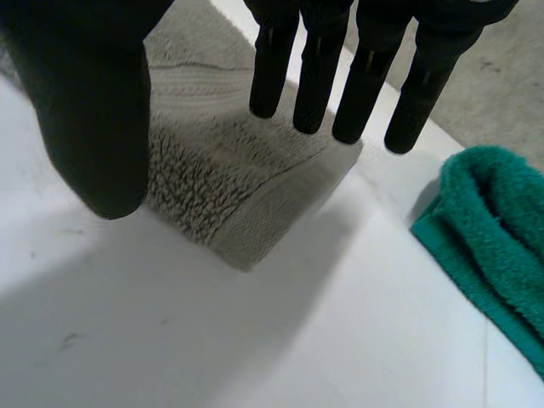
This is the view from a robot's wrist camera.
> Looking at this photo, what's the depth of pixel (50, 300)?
9 cm
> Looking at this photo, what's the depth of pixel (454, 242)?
21 cm
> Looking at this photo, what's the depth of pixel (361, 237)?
19 cm
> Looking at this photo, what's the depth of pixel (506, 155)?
18 cm
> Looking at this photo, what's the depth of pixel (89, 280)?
10 cm
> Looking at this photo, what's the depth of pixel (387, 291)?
17 cm
